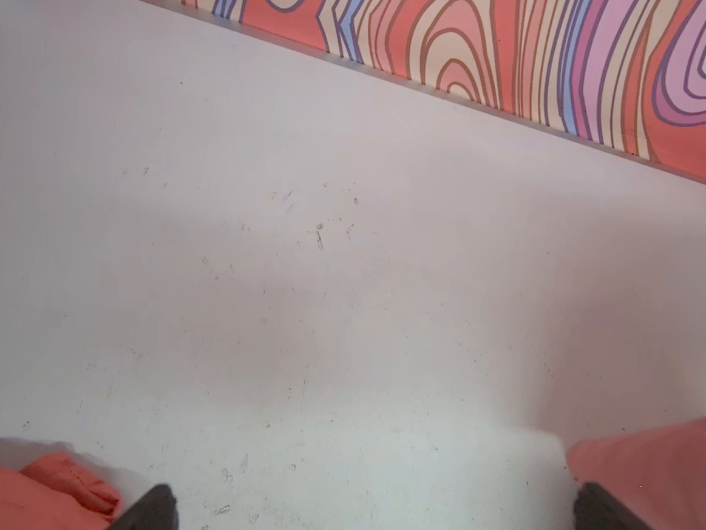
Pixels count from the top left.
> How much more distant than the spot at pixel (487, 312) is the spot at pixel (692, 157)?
201 millimeters
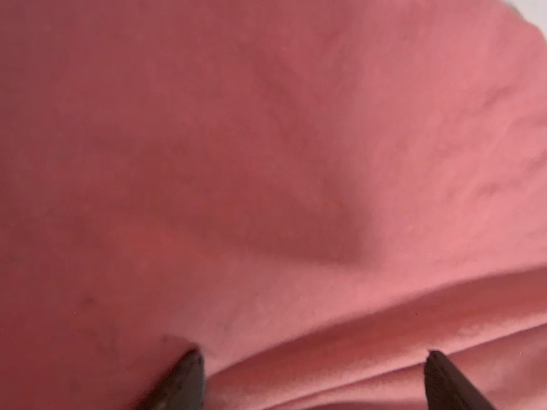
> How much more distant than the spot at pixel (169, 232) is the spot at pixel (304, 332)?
24 millimeters
